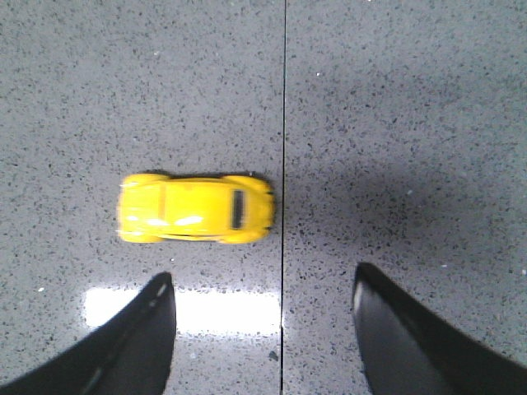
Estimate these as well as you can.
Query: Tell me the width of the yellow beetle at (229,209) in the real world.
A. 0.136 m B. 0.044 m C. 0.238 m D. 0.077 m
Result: B
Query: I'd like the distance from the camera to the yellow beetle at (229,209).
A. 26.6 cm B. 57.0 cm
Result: A
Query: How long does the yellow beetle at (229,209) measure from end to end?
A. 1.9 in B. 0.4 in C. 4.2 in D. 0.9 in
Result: C
